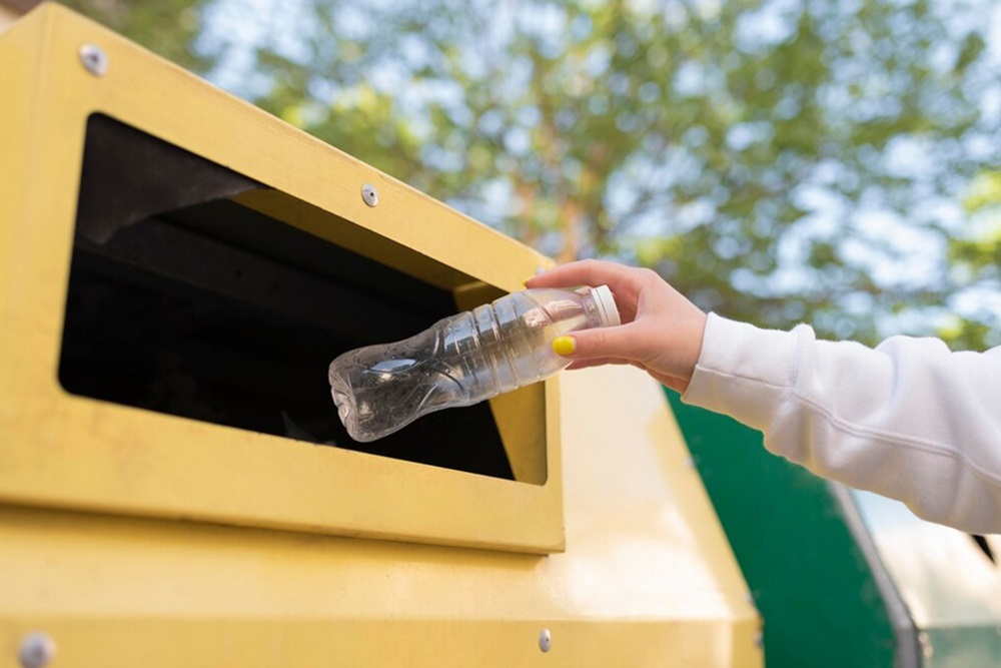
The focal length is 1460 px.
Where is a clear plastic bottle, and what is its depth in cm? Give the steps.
Position in the image: (463, 358)
Opposite edges: (337, 408), (614, 299)
Size in pixels = sqrt((614 - 337)^2 + (408 - 299)^2) = 298 px
Real size: about 20.0 cm
Depth = focal length * real size / size in pixels = 1460 * 20.0 / 298 = 98.0 cm
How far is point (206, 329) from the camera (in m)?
1.09
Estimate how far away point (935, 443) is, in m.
0.91
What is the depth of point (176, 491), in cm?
74.0
